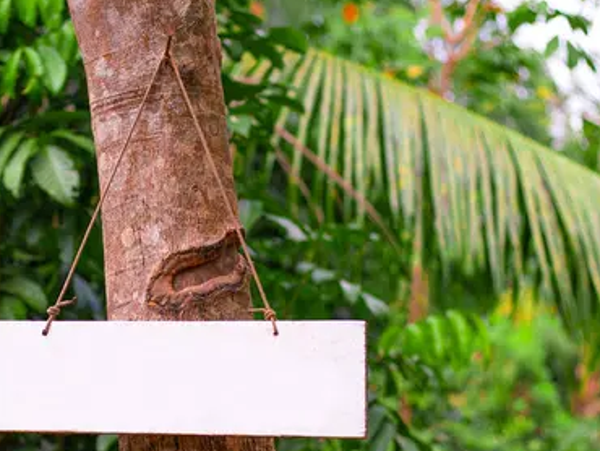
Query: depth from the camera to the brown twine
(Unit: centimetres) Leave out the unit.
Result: 164
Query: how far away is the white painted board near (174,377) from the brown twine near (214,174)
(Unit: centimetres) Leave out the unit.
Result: 22
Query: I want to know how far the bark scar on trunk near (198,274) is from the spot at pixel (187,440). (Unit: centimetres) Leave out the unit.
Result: 18
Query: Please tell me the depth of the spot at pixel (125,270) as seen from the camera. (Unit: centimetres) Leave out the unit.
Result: 167
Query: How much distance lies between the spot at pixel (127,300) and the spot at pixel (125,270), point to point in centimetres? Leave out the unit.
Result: 3
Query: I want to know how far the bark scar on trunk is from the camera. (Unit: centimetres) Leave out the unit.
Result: 166
